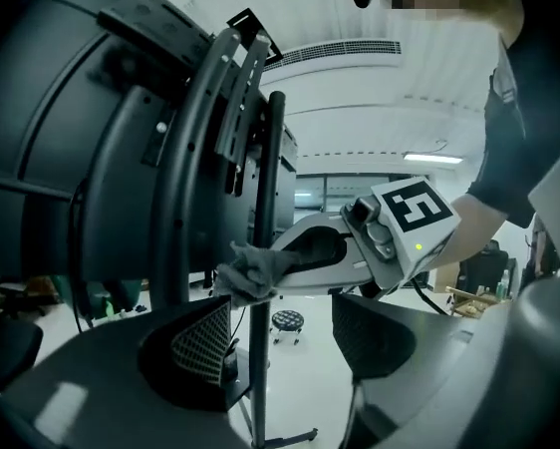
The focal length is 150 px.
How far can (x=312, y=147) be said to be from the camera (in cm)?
306.4

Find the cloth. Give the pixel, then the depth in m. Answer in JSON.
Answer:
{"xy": [250, 271], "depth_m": 0.117}

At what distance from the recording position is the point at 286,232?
0.548ft

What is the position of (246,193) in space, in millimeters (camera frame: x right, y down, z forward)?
(-92, -87, 407)

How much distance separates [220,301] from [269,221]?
26.3cm

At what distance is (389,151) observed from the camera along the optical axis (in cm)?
266.3

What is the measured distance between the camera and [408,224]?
0.105 metres

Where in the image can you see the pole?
(260,371)

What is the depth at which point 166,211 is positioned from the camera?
0.142m

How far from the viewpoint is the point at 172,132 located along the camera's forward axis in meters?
0.149

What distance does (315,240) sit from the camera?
6.92 inches

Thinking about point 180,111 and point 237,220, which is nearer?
point 180,111

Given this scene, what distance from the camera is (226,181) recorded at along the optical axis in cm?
33.9

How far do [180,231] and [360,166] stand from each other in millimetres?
3973

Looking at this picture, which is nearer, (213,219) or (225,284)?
(225,284)

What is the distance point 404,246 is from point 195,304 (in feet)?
0.479

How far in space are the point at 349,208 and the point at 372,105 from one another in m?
2.127

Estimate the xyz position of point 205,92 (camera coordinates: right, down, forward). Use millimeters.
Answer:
(-105, -187, 159)

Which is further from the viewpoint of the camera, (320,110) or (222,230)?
(320,110)
